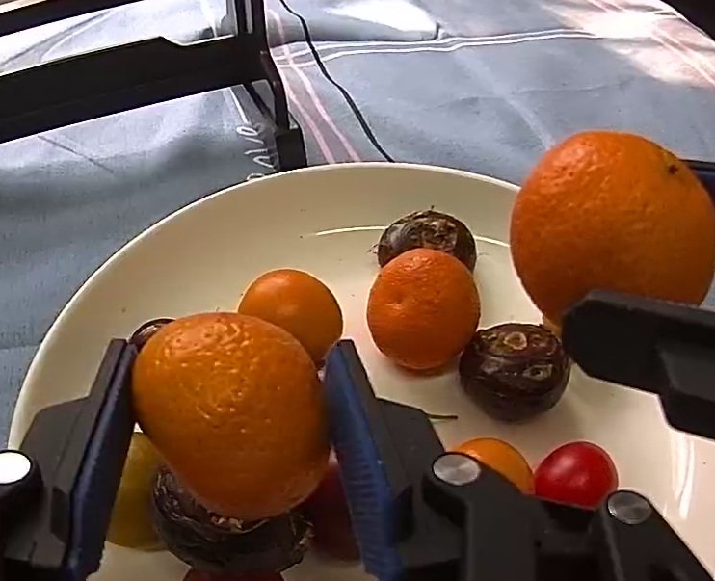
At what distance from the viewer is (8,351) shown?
0.767 ft

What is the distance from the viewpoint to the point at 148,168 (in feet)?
1.093

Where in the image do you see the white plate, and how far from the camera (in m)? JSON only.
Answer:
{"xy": [675, 461], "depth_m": 0.193}

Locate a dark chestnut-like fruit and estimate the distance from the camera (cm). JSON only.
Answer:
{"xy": [229, 537], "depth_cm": 13.5}

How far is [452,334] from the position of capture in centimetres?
21.4

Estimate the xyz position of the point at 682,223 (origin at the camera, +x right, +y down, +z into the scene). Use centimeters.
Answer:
(6.0, -1.0, 9.6)

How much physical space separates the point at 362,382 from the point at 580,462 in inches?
4.29

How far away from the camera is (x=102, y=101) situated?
317 mm

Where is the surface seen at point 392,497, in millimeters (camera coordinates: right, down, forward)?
(6, 30, 81)

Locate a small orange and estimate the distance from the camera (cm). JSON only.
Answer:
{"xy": [234, 411], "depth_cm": 9.8}

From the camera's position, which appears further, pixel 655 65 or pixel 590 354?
pixel 655 65

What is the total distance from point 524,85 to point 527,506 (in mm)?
386

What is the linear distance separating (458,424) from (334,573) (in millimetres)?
72

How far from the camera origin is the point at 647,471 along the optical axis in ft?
0.650

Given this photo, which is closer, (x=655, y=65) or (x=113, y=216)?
(x=113, y=216)

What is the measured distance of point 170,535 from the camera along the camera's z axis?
136mm

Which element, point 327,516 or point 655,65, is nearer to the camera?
point 327,516

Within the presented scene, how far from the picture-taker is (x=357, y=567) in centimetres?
17.9

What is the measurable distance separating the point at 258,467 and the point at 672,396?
69mm

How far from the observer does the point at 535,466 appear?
0.675 ft
